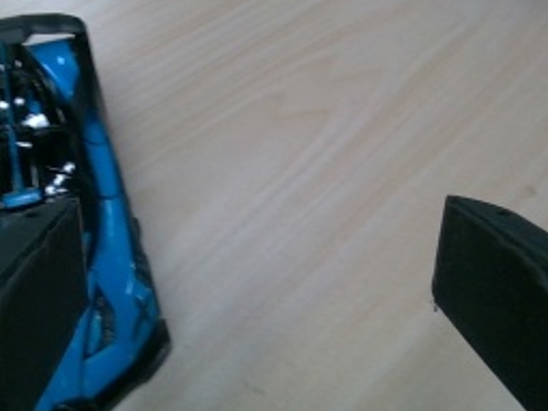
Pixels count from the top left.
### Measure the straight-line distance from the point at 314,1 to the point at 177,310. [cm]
18.7 cm

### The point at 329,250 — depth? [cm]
18.8 cm

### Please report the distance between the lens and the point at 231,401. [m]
0.155 m

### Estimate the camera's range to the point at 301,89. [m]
0.227 m

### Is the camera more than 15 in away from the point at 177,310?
no

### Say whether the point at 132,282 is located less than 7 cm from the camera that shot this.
no

